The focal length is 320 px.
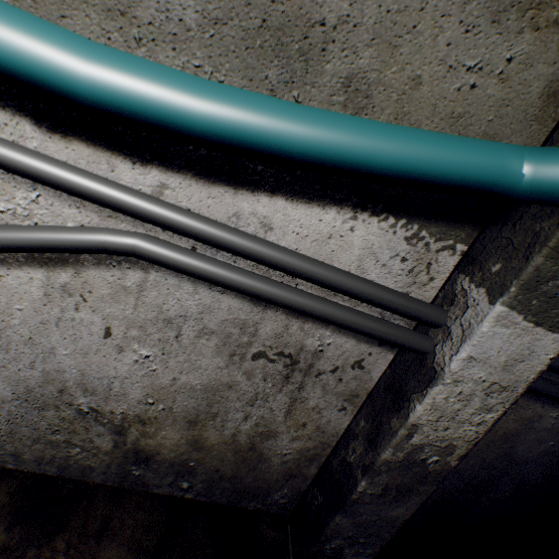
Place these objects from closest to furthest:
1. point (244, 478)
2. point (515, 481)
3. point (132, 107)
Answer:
1. point (132, 107)
2. point (244, 478)
3. point (515, 481)

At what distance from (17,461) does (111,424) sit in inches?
15.4

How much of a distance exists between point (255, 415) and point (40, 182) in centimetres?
96

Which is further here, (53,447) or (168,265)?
(53,447)

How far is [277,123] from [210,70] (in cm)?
24

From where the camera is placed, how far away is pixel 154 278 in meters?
0.93

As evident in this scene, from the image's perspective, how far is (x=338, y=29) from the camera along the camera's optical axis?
0.69 meters

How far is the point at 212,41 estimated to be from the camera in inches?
27.3

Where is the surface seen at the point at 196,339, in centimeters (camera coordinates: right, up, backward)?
(-27, -19, -102)

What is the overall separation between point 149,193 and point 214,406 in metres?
0.75

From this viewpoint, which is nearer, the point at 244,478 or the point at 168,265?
the point at 168,265

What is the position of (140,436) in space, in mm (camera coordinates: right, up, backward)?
(-506, -573, -1177)

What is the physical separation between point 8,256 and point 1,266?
0.04 m

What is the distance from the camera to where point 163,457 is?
1.23 metres

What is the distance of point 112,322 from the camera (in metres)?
0.98

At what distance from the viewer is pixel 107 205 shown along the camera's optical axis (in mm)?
750

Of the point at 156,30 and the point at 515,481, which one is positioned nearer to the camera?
the point at 156,30

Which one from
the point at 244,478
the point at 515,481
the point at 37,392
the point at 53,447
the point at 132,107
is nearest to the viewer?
the point at 132,107

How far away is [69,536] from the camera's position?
1.09 metres

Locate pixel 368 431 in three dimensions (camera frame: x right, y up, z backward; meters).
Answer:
(0.31, -0.53, -1.09)

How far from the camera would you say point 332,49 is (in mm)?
707

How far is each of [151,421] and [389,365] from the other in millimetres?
870

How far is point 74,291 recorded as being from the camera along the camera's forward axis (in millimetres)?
930
